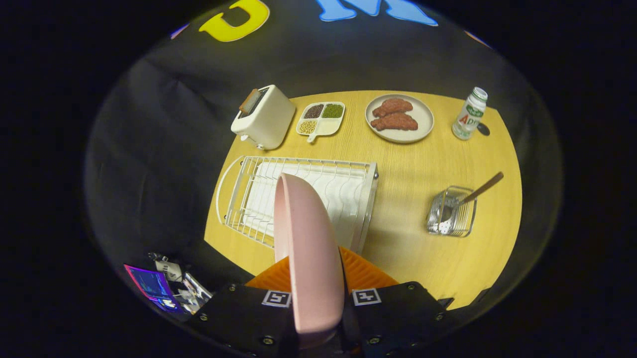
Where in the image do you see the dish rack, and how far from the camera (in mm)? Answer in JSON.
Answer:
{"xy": [350, 192], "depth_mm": 388}

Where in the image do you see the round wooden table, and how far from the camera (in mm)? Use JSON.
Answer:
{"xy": [413, 238], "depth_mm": 304}

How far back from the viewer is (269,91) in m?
0.421

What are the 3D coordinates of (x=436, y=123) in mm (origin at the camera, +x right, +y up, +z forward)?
(328, 208, 360)

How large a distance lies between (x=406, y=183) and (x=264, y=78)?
0.688 meters

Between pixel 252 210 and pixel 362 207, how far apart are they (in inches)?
14.76

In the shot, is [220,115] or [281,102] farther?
[220,115]

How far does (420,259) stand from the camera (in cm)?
27.9

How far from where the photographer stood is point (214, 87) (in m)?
0.527

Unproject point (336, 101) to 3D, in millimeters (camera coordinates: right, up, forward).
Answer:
(46, 353, 523)

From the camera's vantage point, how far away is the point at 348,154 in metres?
0.431

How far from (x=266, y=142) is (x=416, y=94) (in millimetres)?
553

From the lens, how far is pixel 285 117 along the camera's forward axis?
0.513 meters

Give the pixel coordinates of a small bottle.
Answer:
(469, 113)

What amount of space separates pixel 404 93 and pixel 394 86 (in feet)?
0.181

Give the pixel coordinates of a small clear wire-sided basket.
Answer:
[452,213]

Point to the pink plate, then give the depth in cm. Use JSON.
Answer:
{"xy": [306, 248], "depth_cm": 7.9}

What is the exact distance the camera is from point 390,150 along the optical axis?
391 mm

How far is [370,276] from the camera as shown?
0.086m

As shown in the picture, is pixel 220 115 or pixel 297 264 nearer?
pixel 297 264

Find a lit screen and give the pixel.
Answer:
(152, 286)

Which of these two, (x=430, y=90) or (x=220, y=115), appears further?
(x=220, y=115)

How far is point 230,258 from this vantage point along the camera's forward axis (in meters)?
0.473
